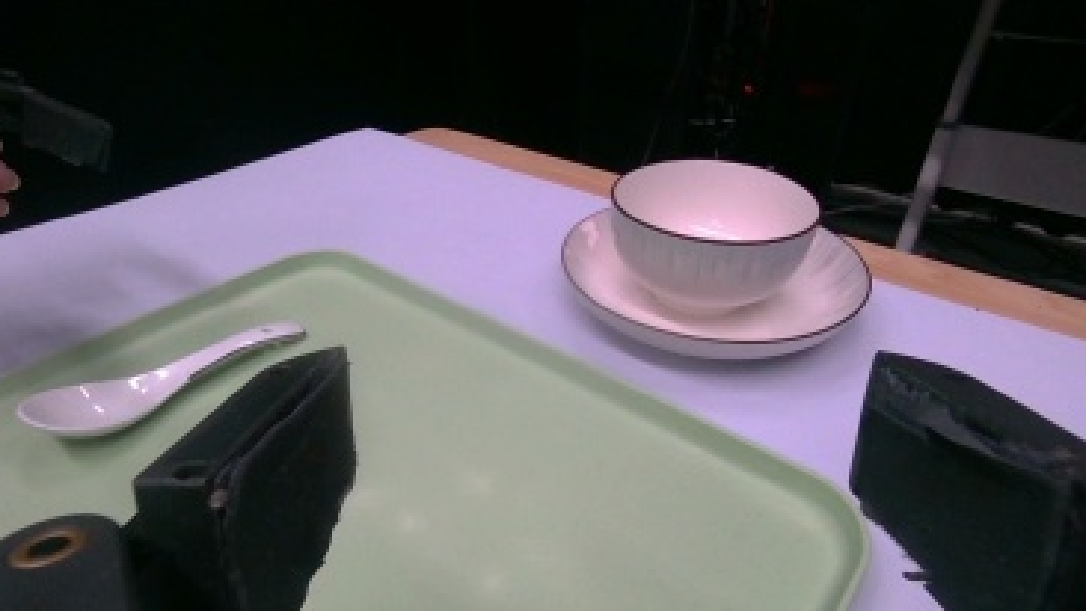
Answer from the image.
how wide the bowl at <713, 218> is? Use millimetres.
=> roughly 100 millimetres
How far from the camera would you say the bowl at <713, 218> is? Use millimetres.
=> roughly 398 millimetres
